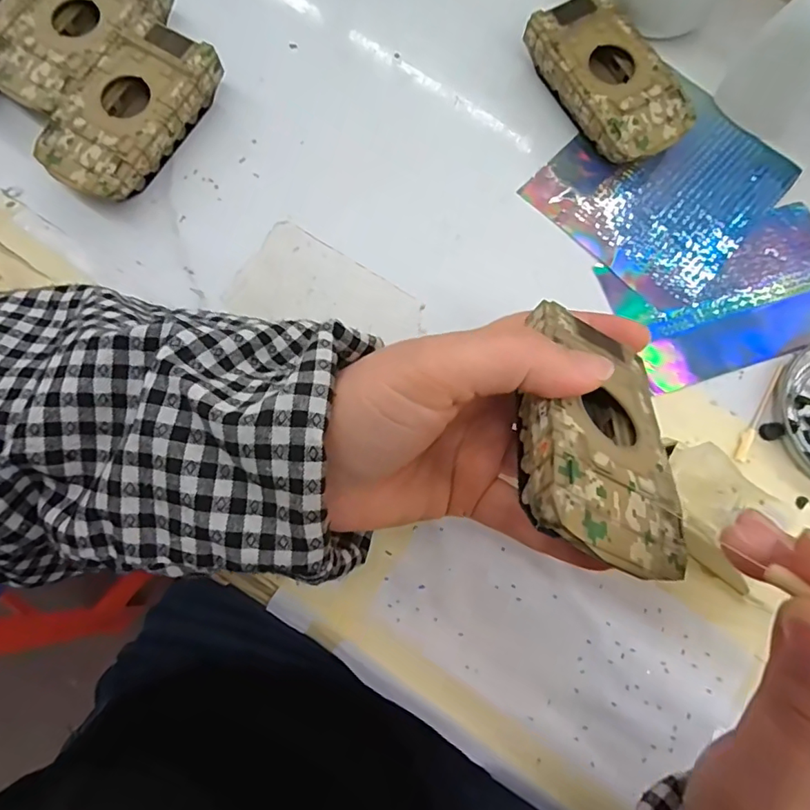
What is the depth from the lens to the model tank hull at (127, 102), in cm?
27.0
